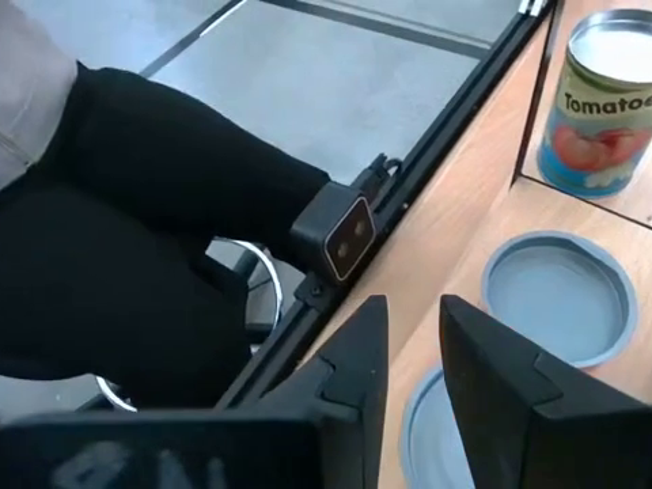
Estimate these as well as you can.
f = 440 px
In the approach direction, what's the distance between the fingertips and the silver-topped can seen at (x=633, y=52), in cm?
The silver-topped can seen at (x=633, y=52) is 16.4 centimetres ahead.
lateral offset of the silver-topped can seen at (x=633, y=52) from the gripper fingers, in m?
About 0.129 metres to the right.
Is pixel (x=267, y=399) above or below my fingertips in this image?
Pixel (x=267, y=399) appears below the fingertips in the image.
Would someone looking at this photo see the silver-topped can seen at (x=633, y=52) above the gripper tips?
Yes.
